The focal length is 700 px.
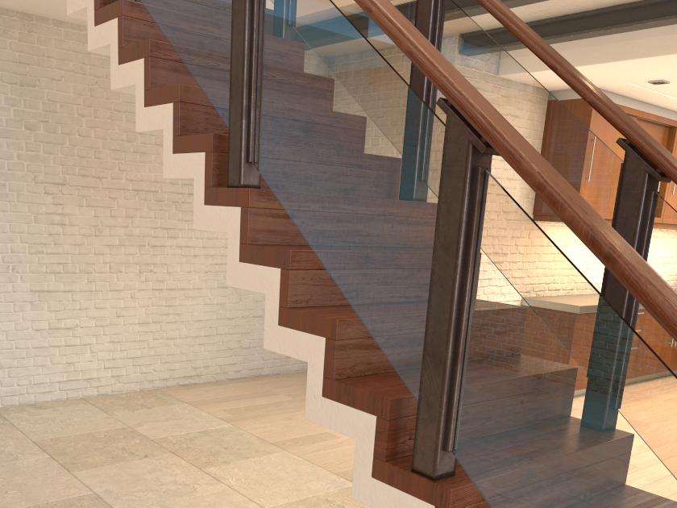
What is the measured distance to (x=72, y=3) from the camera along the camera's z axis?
3.62 meters

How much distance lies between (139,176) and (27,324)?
4.95 ft

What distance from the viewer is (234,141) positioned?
259 cm

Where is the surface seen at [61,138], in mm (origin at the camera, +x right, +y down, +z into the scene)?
(-2102, -861, 5528)

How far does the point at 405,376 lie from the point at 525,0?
3.29 metres

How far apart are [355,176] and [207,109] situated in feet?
3.34

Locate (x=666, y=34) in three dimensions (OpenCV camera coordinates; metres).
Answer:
(2.27, -1.48, 5.38)

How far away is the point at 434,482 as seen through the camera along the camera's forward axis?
72.4 inches

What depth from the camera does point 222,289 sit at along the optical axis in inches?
258

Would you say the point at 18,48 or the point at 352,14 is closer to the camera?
the point at 352,14

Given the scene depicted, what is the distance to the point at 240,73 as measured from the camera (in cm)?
256

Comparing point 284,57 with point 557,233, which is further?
point 557,233

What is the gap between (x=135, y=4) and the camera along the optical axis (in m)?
3.25

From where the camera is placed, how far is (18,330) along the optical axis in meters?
5.35

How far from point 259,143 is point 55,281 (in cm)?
363

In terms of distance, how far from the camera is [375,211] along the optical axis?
2.10 m

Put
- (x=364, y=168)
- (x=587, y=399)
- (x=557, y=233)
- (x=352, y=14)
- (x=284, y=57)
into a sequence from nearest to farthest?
(x=587, y=399)
(x=364, y=168)
(x=284, y=57)
(x=557, y=233)
(x=352, y=14)

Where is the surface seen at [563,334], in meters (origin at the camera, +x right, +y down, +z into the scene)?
(0.52, 0.18, 1.63)

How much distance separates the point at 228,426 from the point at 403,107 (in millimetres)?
3697

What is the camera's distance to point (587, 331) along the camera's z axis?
159 centimetres

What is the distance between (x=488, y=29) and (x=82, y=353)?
13.4 feet

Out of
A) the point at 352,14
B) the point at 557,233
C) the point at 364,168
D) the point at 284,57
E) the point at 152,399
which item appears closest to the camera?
the point at 364,168

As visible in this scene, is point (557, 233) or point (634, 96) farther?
point (634, 96)
